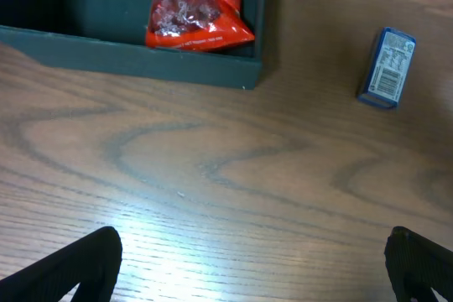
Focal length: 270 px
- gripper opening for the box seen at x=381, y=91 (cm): 4
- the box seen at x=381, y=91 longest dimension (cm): 8
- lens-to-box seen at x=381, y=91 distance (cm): 28
